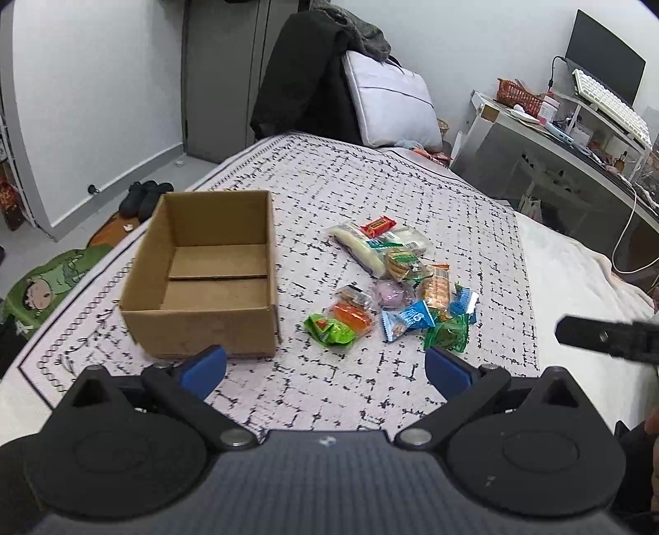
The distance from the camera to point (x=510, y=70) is 0.747 m.
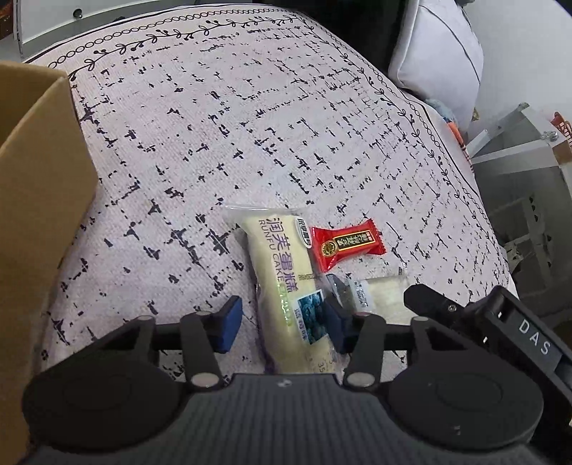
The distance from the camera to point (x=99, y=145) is 0.148 m.
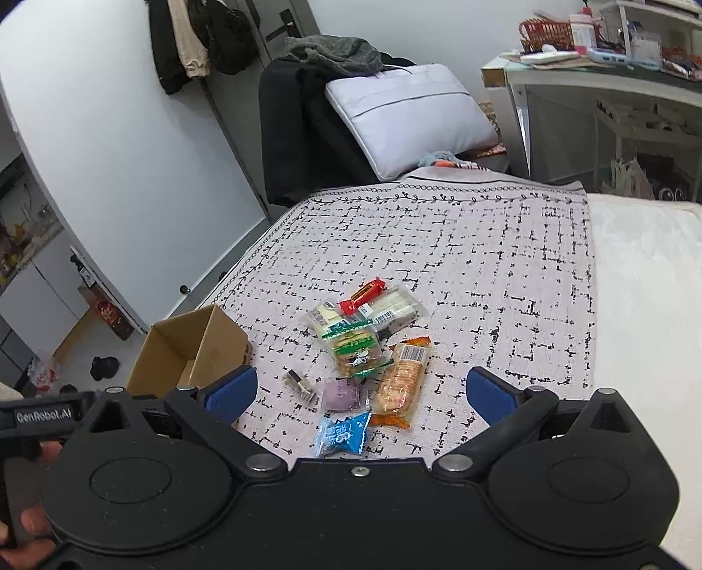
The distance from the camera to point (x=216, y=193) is 1.525 m.
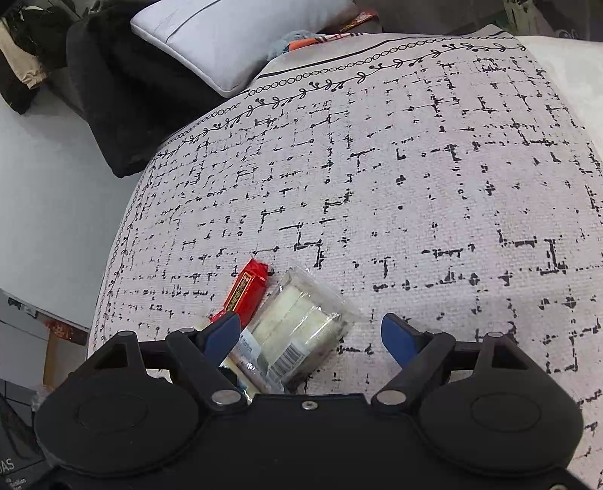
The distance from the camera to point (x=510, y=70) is 0.179 m.
